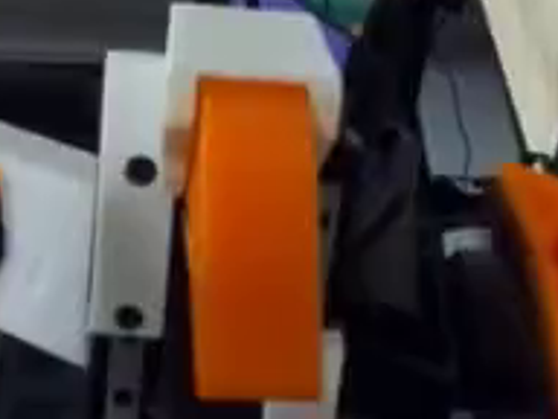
Point 91,219 is at a depth of 27.5 cm.
Between point 556,144 and point 155,24, the one more in the foreground is point 556,144.
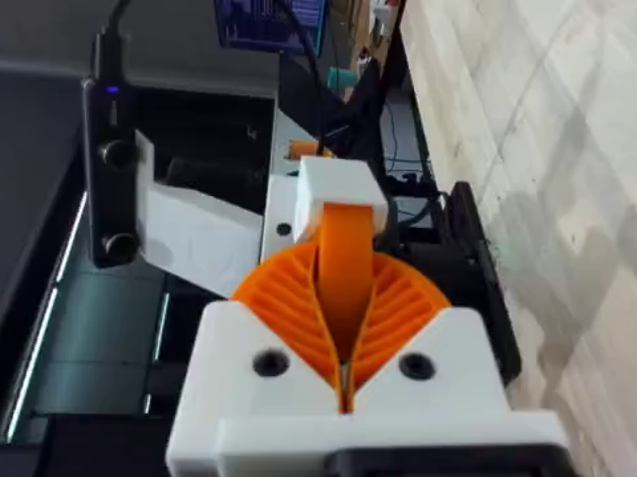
Point 36,154 is at a depth of 237.7 cm.
Between point 577,300 and point 223,51, the one more in the foreground is point 577,300.
